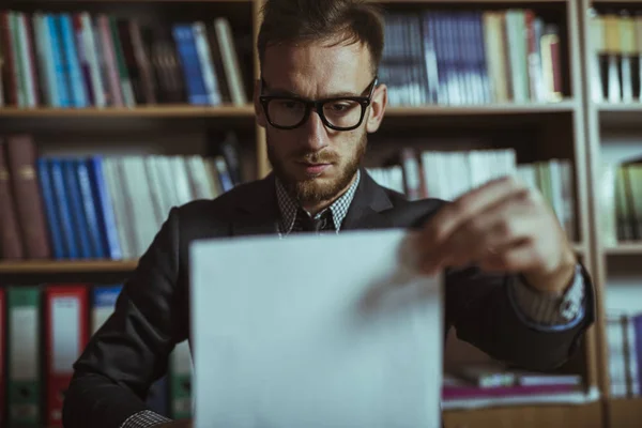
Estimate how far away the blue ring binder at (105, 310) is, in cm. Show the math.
Endpoints: (95, 286), (93, 334)
Real size: about 12.5 cm
Size in the image = sqrt((95 - 93)^2 + (334 - 286)^2) = 48 px
Focal length: about 640 px
Depth = focal length * real size / size in the image = 640 * 12.5 / 48 = 166.7 cm
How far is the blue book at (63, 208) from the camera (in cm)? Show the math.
Endpoints: (53, 159), (74, 258)
Real size: about 26.9 cm
Size in the image = sqrt((74 - 53)^2 + (258 - 159)^2) = 101 px
Depth = focal length * real size / size in the image = 640 * 26.9 / 101 = 170.5 cm
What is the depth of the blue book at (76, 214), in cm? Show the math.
Endpoints: (66, 159), (87, 258)
Real size: about 27.0 cm
Size in the image = sqrt((87 - 66)^2 + (258 - 159)^2) = 101 px
Depth = focal length * real size / size in the image = 640 * 27.0 / 101 = 171.1 cm
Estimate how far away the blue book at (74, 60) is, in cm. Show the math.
Endpoints: (64, 13), (81, 108)
Real size: about 25.6 cm
Size in the image = sqrt((81 - 64)^2 + (108 - 13)^2) = 97 px
Depth = focal length * real size / size in the image = 640 * 25.6 / 97 = 168.9 cm
